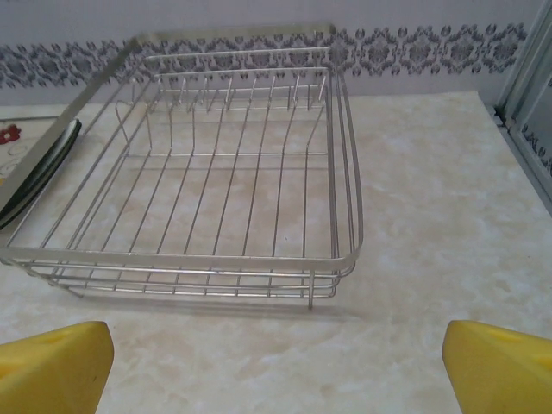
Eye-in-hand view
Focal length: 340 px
**How deep is the dish rack at <216, 168> relative to the fingertips, in the gripper's pointing direction in meters?**
Roughly 0.375 metres

**Relative to the gripper, how far over to the left or right is the dish rack at <216, 168> in meters?**
Left: 0.081 metres

